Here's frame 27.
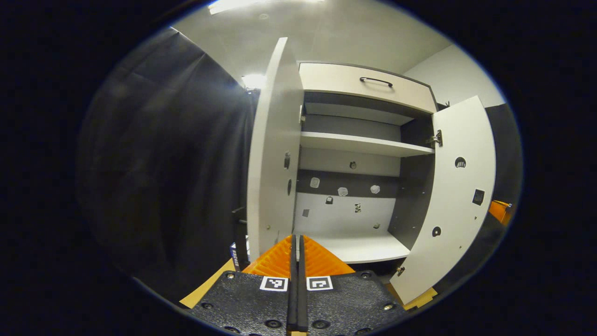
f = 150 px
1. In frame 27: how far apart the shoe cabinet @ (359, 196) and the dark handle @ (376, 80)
22.0 inches.
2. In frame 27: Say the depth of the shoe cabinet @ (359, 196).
25.6 inches.
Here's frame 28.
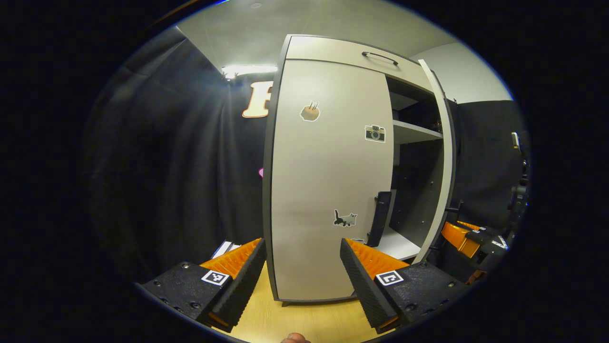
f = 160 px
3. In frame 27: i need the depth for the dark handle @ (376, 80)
13.9 inches.
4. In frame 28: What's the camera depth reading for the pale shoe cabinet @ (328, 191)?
11.5 inches.
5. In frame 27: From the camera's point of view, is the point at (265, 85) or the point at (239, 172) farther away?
The point at (239, 172).
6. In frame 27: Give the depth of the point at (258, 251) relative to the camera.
5.7 inches.
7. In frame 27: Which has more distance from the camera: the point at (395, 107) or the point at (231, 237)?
The point at (231, 237).
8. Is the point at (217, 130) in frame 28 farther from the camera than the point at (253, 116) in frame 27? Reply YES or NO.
NO.
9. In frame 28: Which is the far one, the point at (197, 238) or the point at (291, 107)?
The point at (197, 238).
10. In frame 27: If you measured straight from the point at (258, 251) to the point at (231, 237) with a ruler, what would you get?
37.8 inches.
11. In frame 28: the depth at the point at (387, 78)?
11.8 inches.
